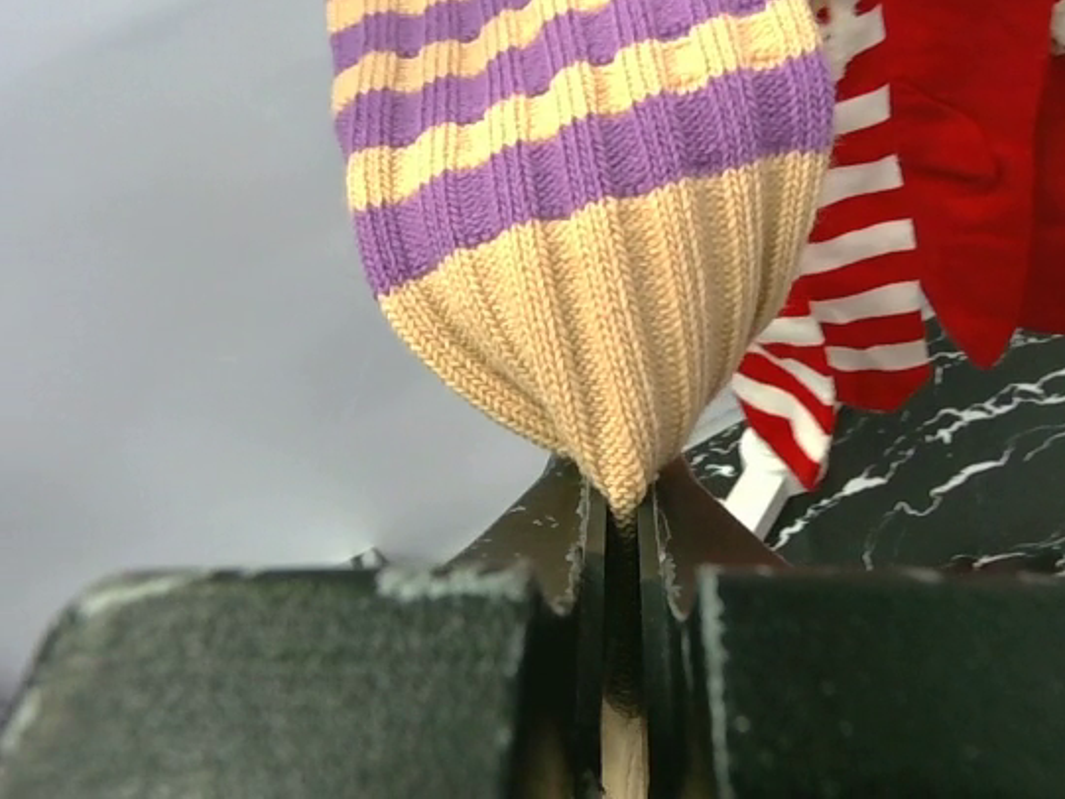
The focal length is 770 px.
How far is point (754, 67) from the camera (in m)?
0.10
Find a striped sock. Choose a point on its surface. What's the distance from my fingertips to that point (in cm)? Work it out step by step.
Where the fingertips would meet: at (624, 435), depth ~ 14.9 cm
Striped sock: at (589, 150), depth ~ 9.3 cm
Forward = object depth - fingertip depth = 9.3 - 14.9 = -5.6 cm
Right of the fingertips ~ -0.4 cm
Down from the fingertips ~ -4.2 cm
Distance = sqrt(forward**2 + right**2 + down**2) = sqrt((-5.6)**2 + (-0.4)**2 + (-4.2)**2) = 7.0 cm
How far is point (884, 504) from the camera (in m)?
0.50
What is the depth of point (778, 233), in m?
0.10
